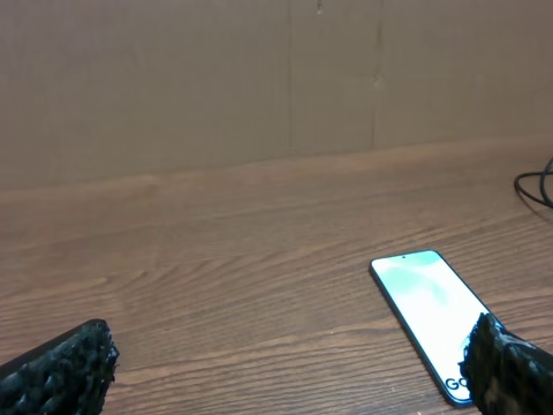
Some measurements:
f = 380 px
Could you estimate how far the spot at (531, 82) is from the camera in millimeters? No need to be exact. Maybe 649 millimetres.
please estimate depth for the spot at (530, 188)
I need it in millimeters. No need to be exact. Roughly 500 millimetres.
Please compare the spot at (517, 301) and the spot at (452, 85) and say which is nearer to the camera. The spot at (517, 301) is the nearer one.
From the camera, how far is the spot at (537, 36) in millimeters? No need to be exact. It's about 613 millimetres away.
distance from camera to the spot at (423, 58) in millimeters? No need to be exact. Somewhere near 596 millimetres.
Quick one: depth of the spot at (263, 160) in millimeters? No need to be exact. About 622 millimetres.
